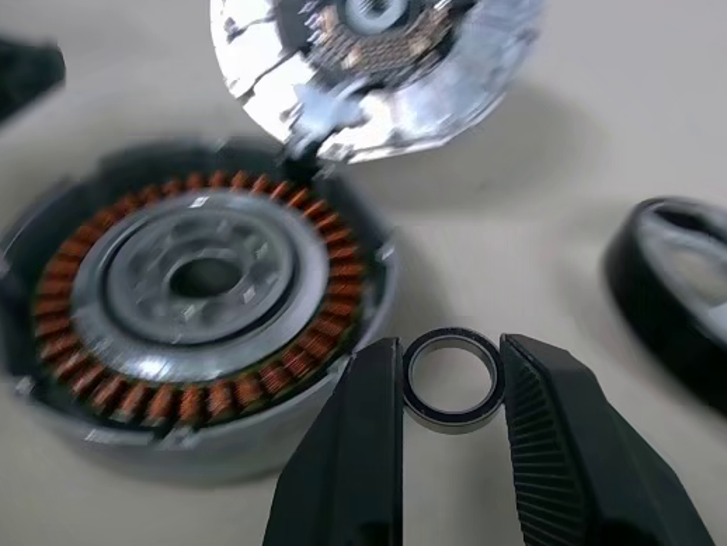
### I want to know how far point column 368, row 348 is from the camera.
roughly 9.0 cm

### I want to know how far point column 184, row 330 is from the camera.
roughly 12.5 cm

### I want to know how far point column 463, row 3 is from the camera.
roughly 15.1 cm

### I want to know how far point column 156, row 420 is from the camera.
roughly 11.2 cm

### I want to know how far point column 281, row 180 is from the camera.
roughly 16.1 cm

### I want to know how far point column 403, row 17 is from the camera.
roughly 15.6 cm

